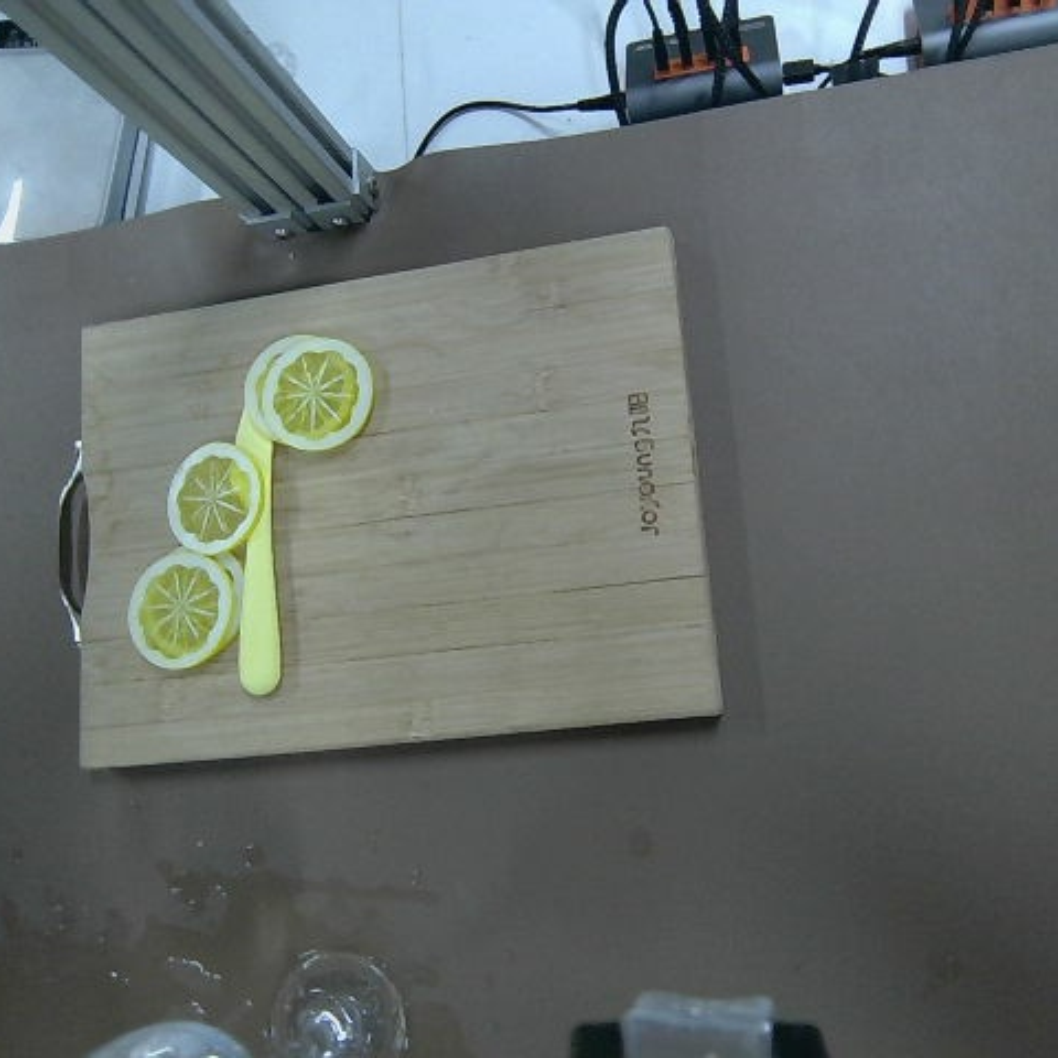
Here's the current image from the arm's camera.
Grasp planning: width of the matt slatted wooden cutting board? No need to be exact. 32cm.
